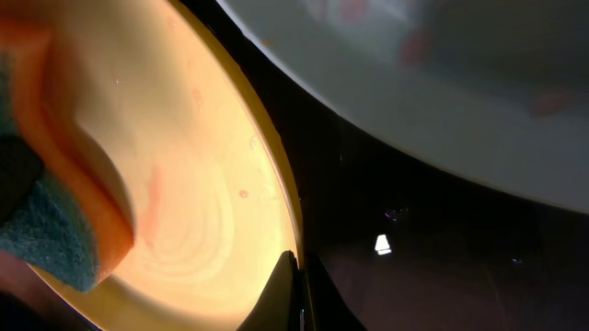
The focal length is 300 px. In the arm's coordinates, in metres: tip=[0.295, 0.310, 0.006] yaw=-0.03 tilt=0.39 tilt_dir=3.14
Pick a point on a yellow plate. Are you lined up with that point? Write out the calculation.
Yellow plate: at (156, 97)
Going straight down, the gripper lands at: (306, 247)
Offset right in the picture ≈ -0.054 m
Offset up in the picture ≈ 0.049 m
Picture right, in the arm's axes = (cos(yaw), sin(yaw)) = (cos(-0.03), sin(-0.03)) = (1.000, -0.030)
Picture up, in the arm's axes = (-sin(yaw), cos(yaw)) = (0.030, 1.000)
Move = offset right * picture right + offset up * picture up = -0.054 * (1.000, -0.030) + 0.049 * (0.030, 1.000) = (-0.053, 0.051) m
Target = tip + move = (0.295, 0.310) + (-0.053, 0.051) = (0.242, 0.361) m
Length of the move = sqrt((-0.053)^2 + 0.051^2) = 0.074 m
Lined up (within 0.02 m)? 0.074 >= 0.02, so no
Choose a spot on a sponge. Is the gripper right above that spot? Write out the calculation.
Sponge: at (66, 233)
Going straight down, the gripper lands at: (306, 247)
Offset right in the picture ≈ -0.091 m
Offset up in the picture ≈ -0.003 m
Picture right, in the arm's axes = (cos(yaw), sin(yaw)) = (cos(-0.03), sin(-0.03)) = (1.000, -0.030)
Picture up, in the arm's axes = (-sin(yaw), cos(yaw)) = (0.030, 1.000)
Move = offset right * picture right + offset up * picture up = -0.091 * (1.000, -0.030) + (-0.003) * (0.030, 1.000) = (-0.091, 0.000) m
Target = tip + move = (0.295, 0.310) + (-0.091, 0.000) = (0.204, 0.310) m
Length of the move = sqrt((-0.091)^2 + 0.000^2) = 0.091 m
Lined up (within 0.02 m)? 0.091 >= 0.02, so no
